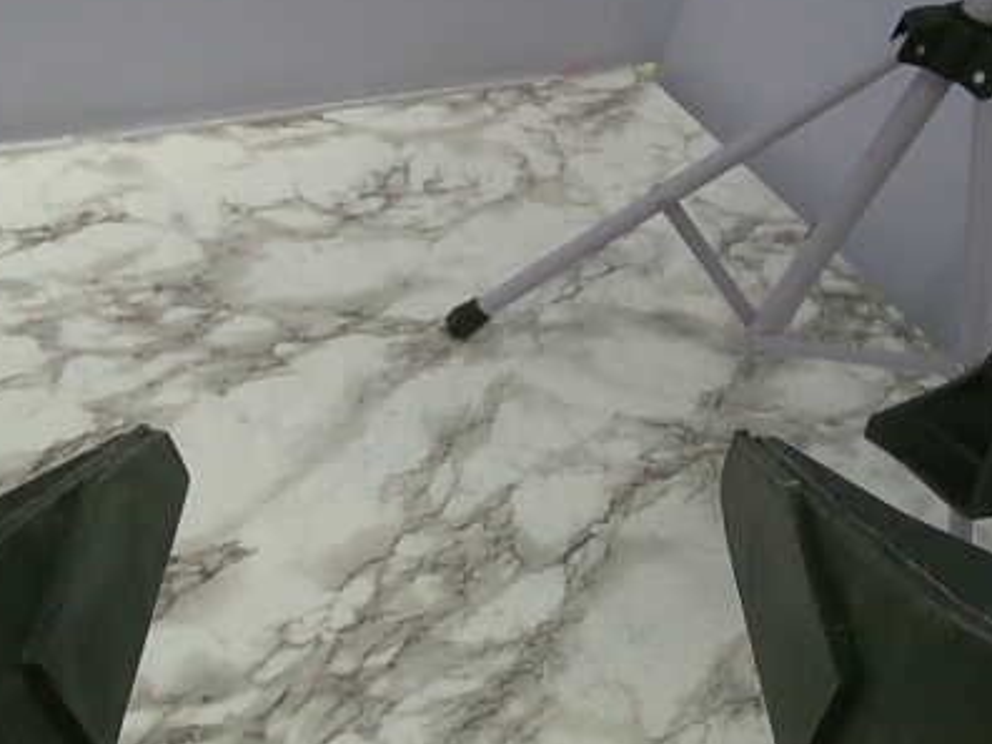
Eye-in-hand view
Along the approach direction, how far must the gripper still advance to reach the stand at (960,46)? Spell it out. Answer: three hundred forty millimetres
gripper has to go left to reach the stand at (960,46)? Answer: nope
